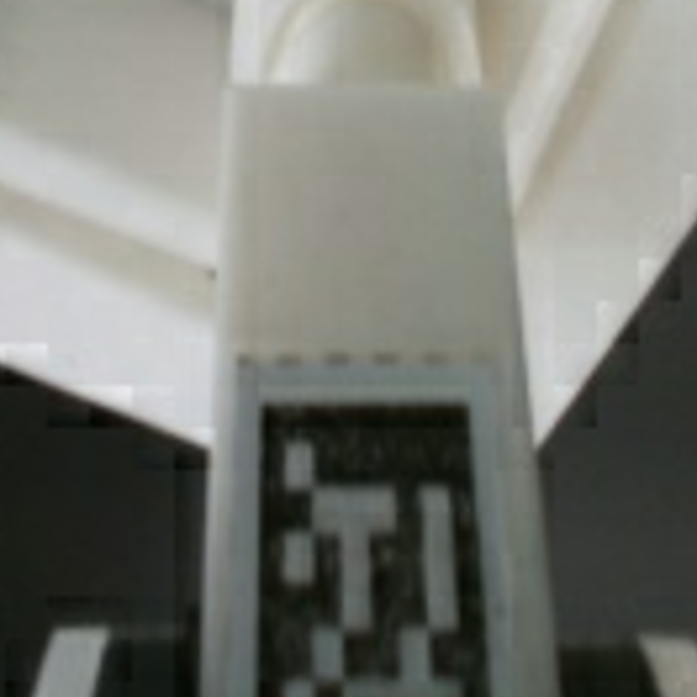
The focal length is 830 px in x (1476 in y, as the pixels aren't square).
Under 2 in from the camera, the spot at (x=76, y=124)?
No.
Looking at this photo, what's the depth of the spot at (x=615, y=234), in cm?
Around 12 cm.
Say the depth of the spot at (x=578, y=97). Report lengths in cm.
Around 11 cm.
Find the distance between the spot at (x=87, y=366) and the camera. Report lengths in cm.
Around 13 cm.
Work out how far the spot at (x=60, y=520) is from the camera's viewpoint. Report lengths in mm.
Around 214 mm.
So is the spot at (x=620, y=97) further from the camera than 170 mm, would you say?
No.
